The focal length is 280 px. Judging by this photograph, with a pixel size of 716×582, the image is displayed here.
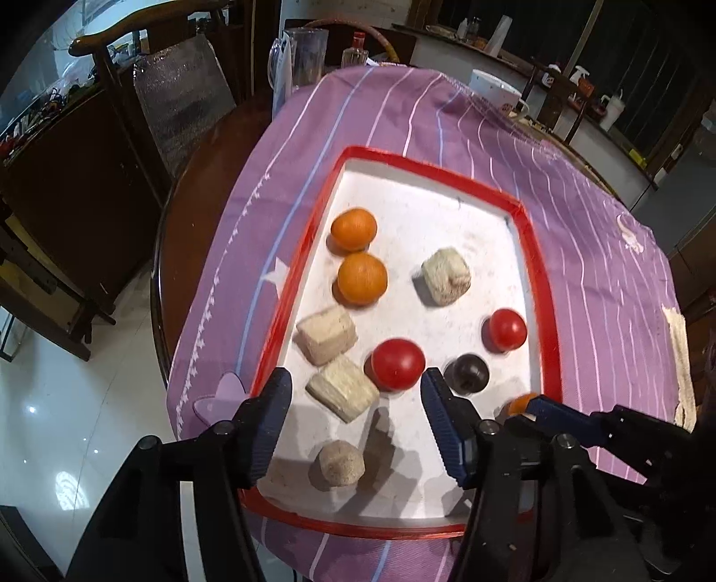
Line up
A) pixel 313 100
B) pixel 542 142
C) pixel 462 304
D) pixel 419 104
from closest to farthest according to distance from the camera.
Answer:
pixel 462 304, pixel 313 100, pixel 419 104, pixel 542 142

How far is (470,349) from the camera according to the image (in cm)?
19.2

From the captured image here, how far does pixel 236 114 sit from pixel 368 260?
411 millimetres

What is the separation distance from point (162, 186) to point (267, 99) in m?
0.278

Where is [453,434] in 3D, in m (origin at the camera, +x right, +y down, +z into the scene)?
(0.031, 0.042, 0.076)

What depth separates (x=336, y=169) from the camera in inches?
8.88

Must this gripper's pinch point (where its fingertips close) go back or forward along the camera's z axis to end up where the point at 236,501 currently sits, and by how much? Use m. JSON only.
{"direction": "back", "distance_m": 0.081}

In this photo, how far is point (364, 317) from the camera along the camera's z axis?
0.624 ft

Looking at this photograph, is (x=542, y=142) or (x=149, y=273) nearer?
(x=542, y=142)

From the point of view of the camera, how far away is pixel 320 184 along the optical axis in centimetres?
24.2

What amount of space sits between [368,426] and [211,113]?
68.4 cm

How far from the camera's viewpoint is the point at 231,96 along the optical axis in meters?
0.519

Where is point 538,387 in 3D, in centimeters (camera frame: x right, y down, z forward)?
(14.6, 6.9, 17.8)

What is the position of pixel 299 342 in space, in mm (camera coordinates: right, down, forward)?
(-37, 27, 175)

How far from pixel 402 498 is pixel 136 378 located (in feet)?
3.580

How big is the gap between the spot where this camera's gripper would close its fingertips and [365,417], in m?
0.047

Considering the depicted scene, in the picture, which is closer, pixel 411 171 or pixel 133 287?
pixel 411 171

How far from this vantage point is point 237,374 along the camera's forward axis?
171 millimetres

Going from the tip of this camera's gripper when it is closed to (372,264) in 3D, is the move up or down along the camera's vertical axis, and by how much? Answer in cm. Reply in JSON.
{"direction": "up", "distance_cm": 5.9}

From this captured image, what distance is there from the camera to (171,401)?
0.165m

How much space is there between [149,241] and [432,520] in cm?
127.8

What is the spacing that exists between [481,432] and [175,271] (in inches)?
10.27

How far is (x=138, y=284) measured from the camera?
36.63 inches

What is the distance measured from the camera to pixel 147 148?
0.352 m

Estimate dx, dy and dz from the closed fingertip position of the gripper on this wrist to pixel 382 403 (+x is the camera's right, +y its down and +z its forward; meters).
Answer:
(0.017, 0.029, 0.034)

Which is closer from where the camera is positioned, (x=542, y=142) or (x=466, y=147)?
(x=466, y=147)

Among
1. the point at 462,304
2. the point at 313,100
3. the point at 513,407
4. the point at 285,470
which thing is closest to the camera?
the point at 285,470
